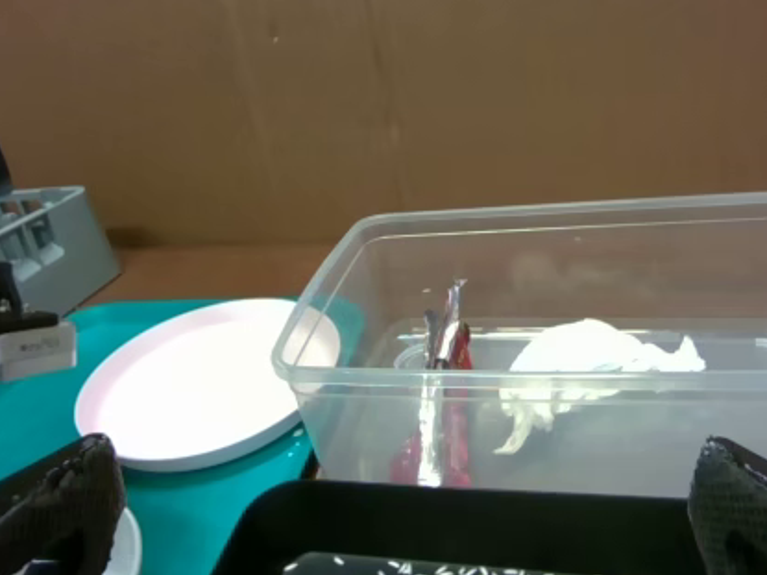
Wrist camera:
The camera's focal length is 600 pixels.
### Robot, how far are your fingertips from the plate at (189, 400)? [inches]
14.3 in.

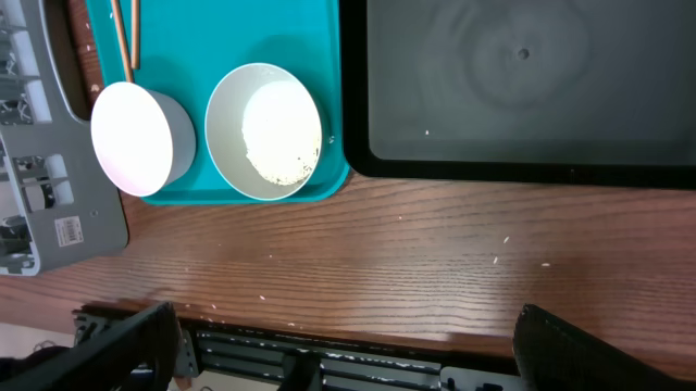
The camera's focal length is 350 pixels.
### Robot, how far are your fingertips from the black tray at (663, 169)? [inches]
10.9 in.

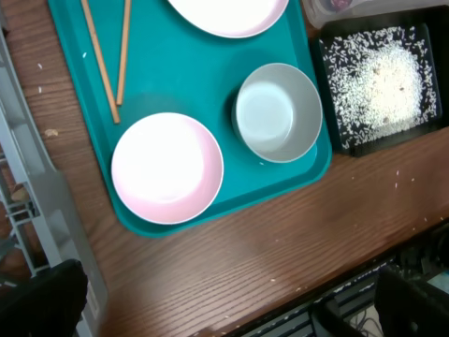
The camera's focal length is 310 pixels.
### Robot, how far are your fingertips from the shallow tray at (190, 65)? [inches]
13.0 in.

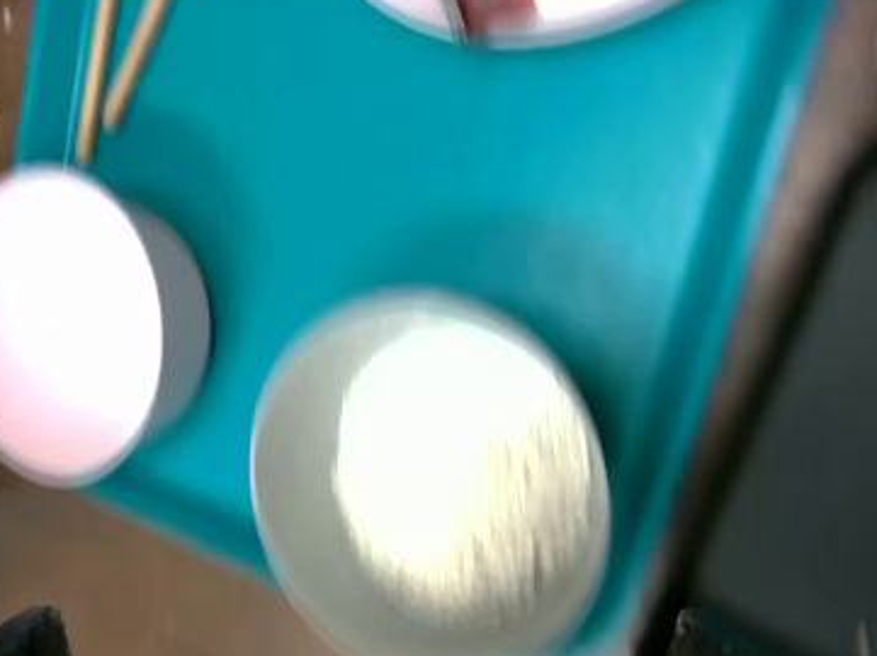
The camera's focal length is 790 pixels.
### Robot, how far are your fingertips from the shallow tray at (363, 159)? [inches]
9.0 in.

